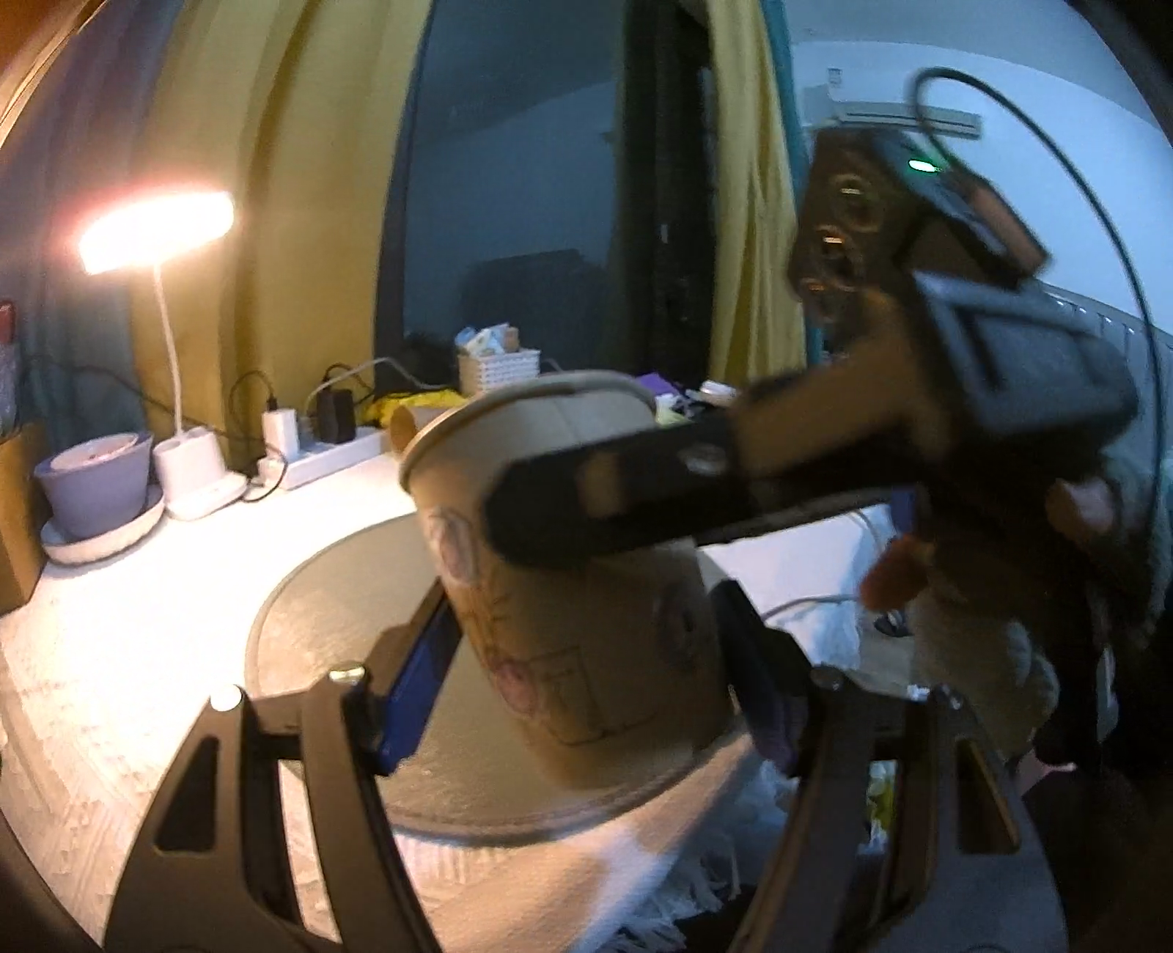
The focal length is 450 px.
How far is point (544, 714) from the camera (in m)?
0.08
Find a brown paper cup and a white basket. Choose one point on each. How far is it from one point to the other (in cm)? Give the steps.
Brown paper cup: at (600, 657), depth ≈ 8.0 cm
White basket: at (486, 372), depth ≈ 62.1 cm
Offset in the image plane ≈ 23.1 cm
Depth offset = 62.1 - 8.0 = 54.1 cm
Straight-line distance = sqrt(offset in the image plane^2 + depth offset^2) = sqrt(23.1^2 + 54.1^2) = 58.8 cm
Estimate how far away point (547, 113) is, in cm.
80.5
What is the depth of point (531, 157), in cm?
80.6
